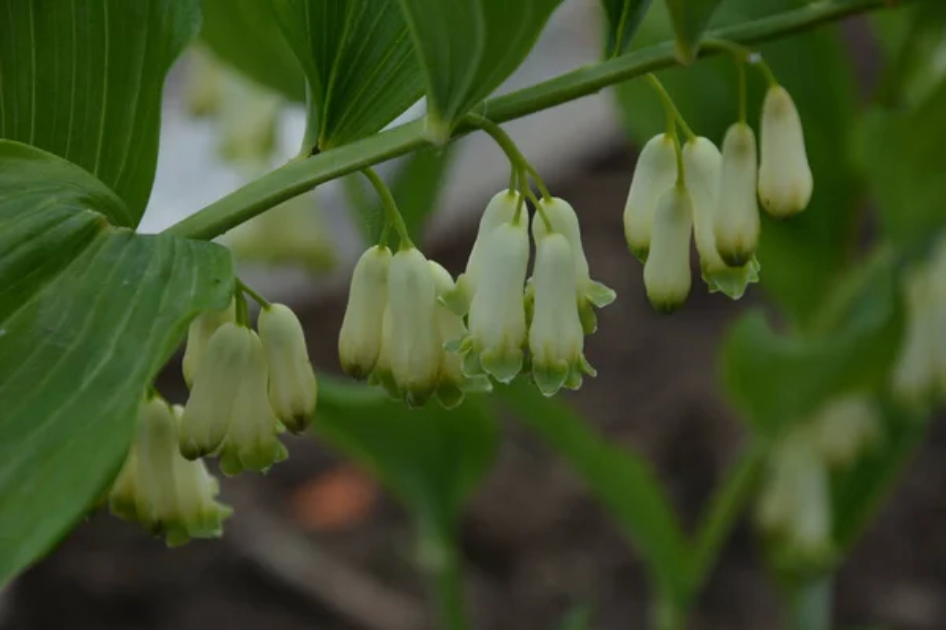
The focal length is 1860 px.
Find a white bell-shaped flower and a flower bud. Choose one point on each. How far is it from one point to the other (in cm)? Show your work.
White bell-shaped flower: pixel (703, 210), depth ≈ 23.3 cm
Flower bud: pixel (555, 315), depth ≈ 22.7 cm
Offset across the image ≈ 2.3 cm
Depth offset = 23.3 − 22.7 = 0.6 cm
Total distance = √(offset across the image² + depth offset²) = √(2.3² + 0.6²) = 2.4 cm
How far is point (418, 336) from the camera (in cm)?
22.8
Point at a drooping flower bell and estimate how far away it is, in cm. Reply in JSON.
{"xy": [499, 306], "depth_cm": 22.7}
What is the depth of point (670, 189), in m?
0.232
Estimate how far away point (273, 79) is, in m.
0.367
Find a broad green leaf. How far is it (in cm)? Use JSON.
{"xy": [612, 484], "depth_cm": 41.0}
